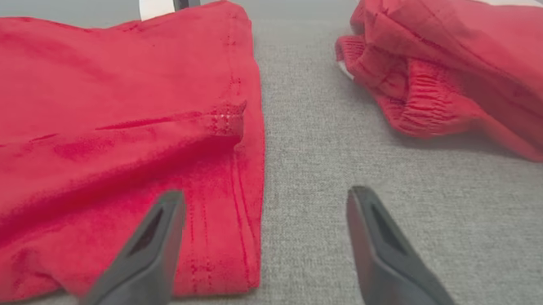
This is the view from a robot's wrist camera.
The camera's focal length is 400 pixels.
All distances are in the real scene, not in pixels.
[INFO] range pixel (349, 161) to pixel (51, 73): 6.9 inches.
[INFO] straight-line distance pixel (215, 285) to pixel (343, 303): 1.7 inches.
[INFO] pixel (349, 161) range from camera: 7.5 inches.
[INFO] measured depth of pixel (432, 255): 6.1 inches.
